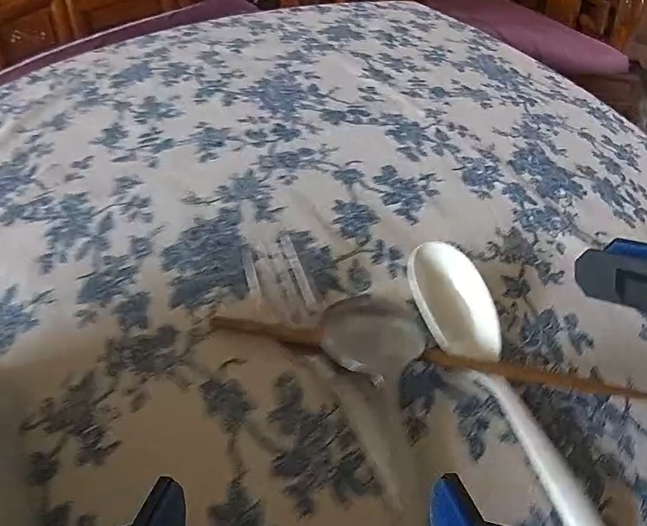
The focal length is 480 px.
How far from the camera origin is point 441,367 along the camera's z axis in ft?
0.624

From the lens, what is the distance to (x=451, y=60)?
18.00 inches

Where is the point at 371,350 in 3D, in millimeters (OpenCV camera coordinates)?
(20, 35, 190)

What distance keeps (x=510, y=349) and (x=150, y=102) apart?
342 mm

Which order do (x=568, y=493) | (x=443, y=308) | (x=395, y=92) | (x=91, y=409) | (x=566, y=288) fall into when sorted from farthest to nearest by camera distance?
(x=395, y=92) > (x=566, y=288) > (x=443, y=308) > (x=91, y=409) > (x=568, y=493)

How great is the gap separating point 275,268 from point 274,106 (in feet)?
0.593

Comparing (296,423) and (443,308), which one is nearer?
(296,423)

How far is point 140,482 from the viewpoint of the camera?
0.152 m

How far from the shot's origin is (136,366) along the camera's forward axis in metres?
0.189

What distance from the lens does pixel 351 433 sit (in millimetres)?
169

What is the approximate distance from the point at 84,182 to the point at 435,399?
253mm

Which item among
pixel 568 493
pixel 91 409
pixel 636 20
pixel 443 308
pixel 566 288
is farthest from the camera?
pixel 636 20

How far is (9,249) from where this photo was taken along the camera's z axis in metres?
0.247

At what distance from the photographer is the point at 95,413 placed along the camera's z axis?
0.172 metres

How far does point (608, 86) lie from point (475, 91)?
2.739 ft

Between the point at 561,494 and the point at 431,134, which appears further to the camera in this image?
the point at 431,134

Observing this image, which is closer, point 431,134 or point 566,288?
point 566,288

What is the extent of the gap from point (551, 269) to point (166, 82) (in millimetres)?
359

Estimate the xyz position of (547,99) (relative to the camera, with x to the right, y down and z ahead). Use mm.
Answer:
(210, -166, 405)

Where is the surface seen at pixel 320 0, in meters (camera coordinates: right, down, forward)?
(-0.003, -0.494, 0.792)

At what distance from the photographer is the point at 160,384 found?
0.599ft

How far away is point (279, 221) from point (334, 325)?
0.079 metres

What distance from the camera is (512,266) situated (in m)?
0.236
